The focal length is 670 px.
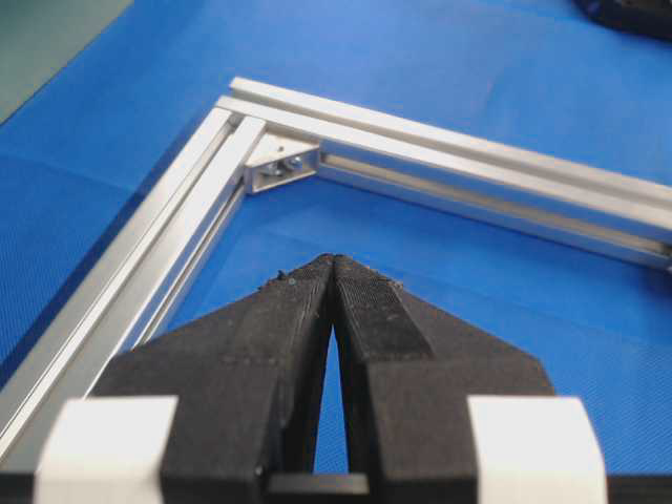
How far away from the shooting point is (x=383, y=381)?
73mm

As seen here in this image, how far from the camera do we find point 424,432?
0.216 ft

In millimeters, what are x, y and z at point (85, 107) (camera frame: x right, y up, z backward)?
(-134, 79, -374)

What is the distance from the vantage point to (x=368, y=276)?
0.429 ft

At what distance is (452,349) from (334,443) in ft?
0.589

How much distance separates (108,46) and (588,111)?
30.0 centimetres

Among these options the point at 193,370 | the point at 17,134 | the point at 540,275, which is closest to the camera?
the point at 193,370

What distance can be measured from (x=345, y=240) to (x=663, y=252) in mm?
153

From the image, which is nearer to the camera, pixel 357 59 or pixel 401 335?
pixel 401 335

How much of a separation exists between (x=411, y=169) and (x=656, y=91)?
8.12 inches

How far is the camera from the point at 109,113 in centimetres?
37.2

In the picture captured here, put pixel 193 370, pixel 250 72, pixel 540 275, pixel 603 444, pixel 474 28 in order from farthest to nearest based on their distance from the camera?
pixel 474 28 > pixel 250 72 > pixel 540 275 > pixel 603 444 > pixel 193 370

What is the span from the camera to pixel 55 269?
0.974 feet

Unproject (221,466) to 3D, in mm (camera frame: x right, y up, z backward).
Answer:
(-10, -20, -62)

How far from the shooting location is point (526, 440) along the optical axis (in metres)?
0.065

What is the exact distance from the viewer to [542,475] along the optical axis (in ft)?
0.203

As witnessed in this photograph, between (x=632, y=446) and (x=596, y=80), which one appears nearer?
(x=632, y=446)

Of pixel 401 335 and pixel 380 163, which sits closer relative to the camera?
pixel 401 335

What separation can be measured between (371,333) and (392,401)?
0.87 inches

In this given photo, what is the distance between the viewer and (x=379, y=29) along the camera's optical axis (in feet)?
1.485

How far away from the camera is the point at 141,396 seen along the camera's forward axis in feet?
0.233

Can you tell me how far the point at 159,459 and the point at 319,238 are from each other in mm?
261

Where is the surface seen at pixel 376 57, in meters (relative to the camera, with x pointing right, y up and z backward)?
(0.034, 0.123, -0.430)
